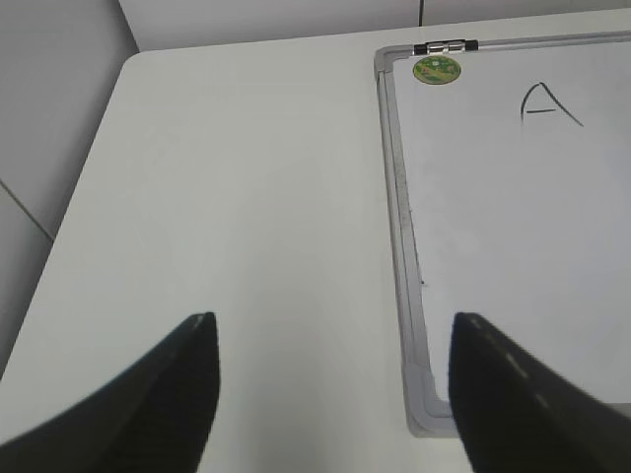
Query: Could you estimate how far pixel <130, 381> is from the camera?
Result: Pixel <130, 381> is at a depth of 8.6 centimeters.
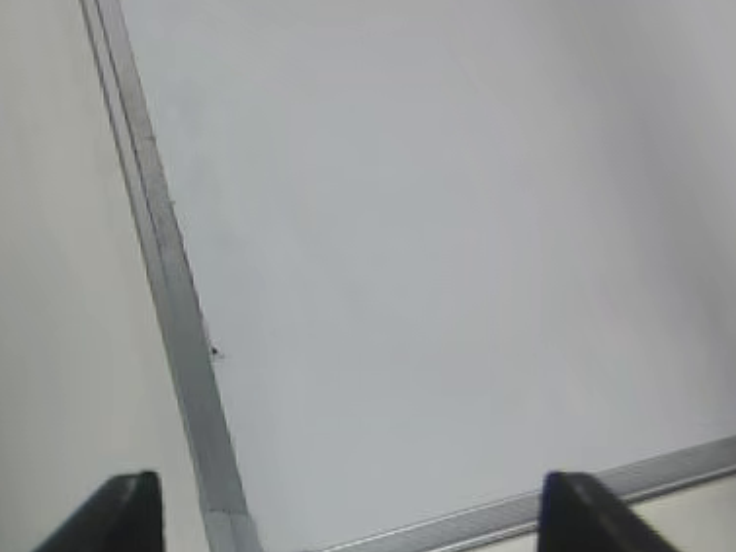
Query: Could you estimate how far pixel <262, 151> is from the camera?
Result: Pixel <262, 151> is at a depth of 47.4 centimeters.
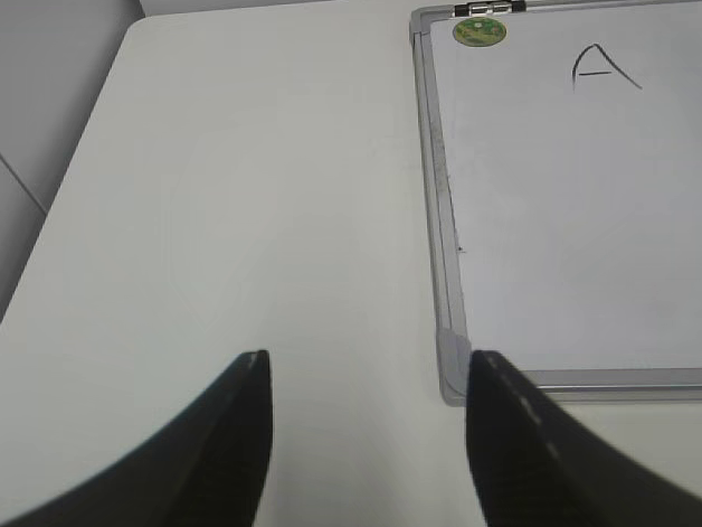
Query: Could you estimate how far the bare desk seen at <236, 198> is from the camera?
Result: The bare desk seen at <236, 198> is at a depth of 47.7 centimeters.
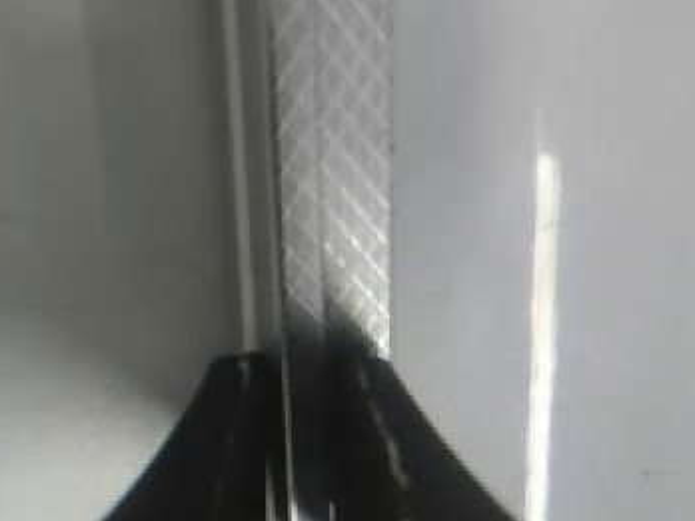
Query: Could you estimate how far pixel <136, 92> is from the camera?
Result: Pixel <136, 92> is at a depth of 10.5 centimeters.
